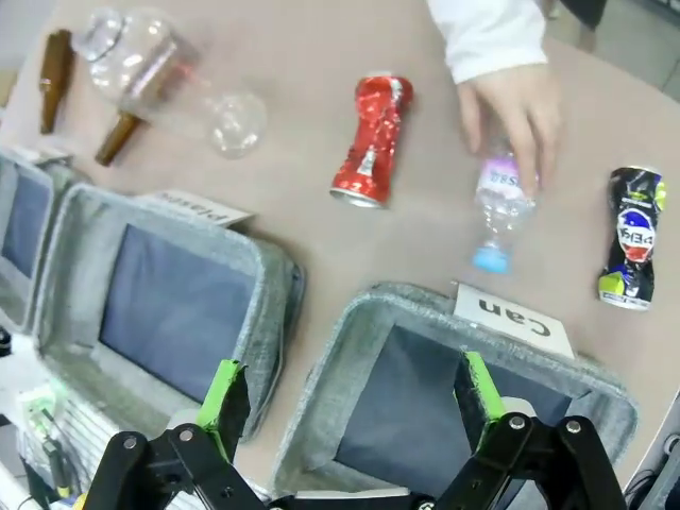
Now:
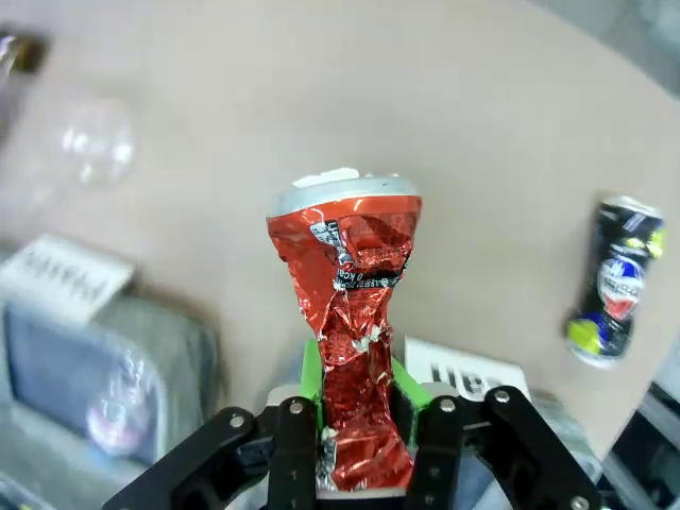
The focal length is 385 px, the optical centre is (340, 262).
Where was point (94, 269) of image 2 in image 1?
[218, 209]
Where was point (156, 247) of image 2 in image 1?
[270, 201]
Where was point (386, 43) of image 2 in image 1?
[444, 66]
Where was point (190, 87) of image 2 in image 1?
[309, 92]
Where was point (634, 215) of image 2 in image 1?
[636, 172]
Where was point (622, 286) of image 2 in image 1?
[636, 235]
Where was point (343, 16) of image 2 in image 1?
[415, 49]
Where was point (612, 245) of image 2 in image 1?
[622, 199]
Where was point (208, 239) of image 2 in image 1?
[312, 196]
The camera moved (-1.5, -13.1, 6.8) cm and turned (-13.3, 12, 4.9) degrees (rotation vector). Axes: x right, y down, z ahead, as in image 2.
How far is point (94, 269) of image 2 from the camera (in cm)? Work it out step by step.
Match in image 1: (218, 209)
Lens distortion: too large to triangulate
Depth ≈ 26.5 cm
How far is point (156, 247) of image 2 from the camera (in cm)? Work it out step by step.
Match in image 1: (270, 201)
Lens distortion: too large to triangulate
Depth ≈ 28.5 cm
